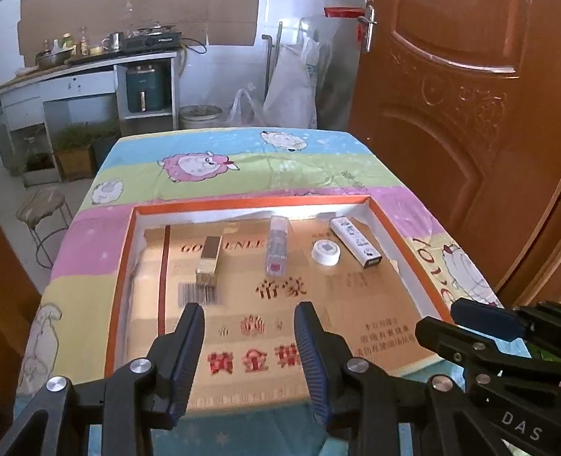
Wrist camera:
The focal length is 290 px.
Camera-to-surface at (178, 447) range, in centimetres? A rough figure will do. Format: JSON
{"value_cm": 15}
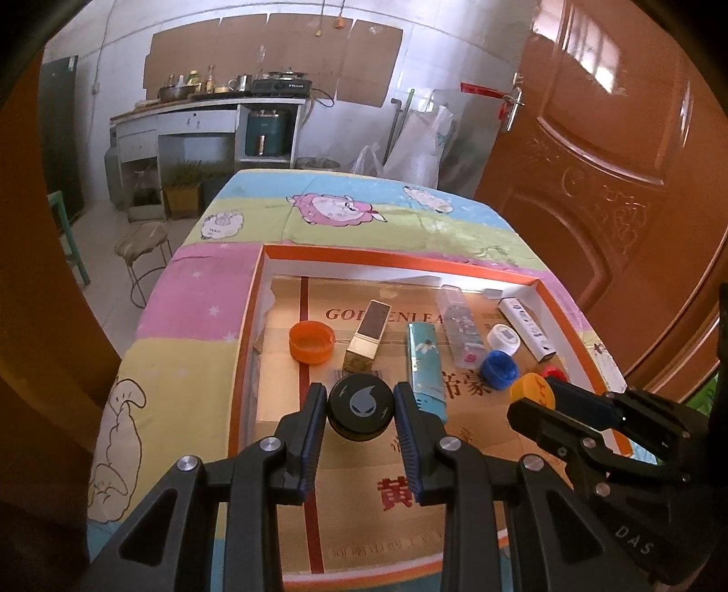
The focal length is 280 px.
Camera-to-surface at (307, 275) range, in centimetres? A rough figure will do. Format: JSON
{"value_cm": 24}
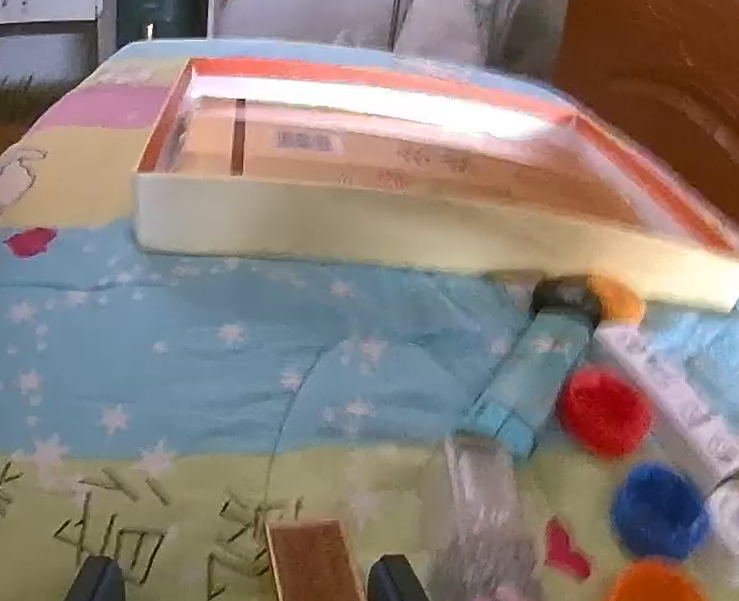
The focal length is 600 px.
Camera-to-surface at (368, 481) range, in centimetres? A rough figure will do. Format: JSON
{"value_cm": 15}
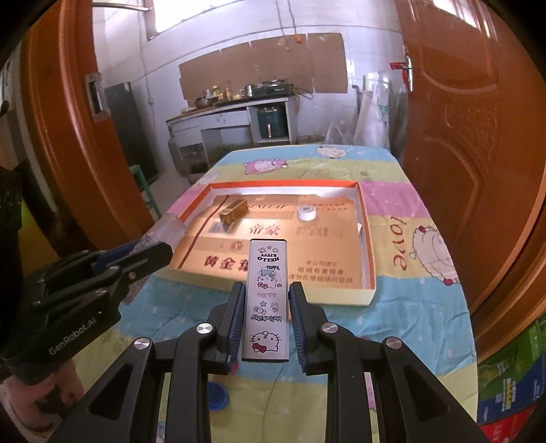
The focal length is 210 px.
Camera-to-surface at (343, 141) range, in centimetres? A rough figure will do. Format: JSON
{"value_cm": 122}
